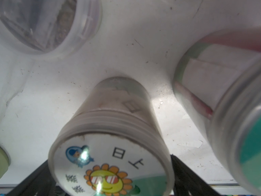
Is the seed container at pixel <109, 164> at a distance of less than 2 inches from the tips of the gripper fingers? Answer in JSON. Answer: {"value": true}
